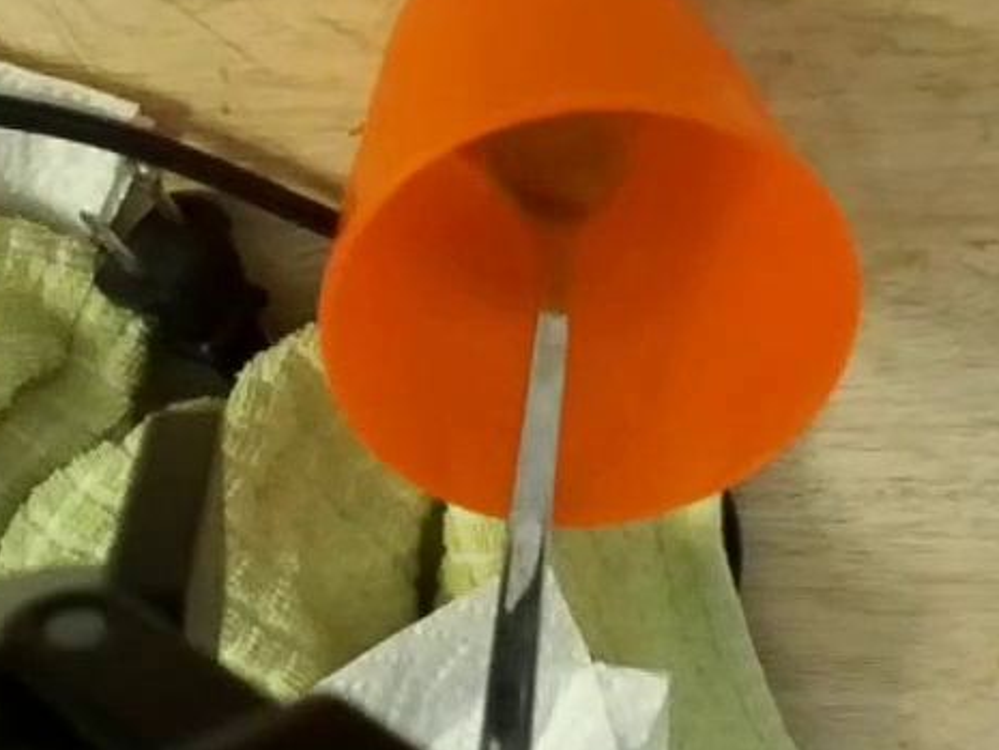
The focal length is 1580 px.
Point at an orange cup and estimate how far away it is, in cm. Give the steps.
Position in the image: (544, 29)
Edges: (337, 401), (760, 101)
Span in the image = sqrt((760 - 337)**2 + (401 - 101)**2) = 519 px
Physical span ~ 6.7 cm
Distance = focal length * physical span / span in the image = 1580 * 6.7 / 519 = 20.4 cm
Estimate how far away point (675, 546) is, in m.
0.320
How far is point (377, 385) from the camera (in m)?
0.215
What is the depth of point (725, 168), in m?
0.223
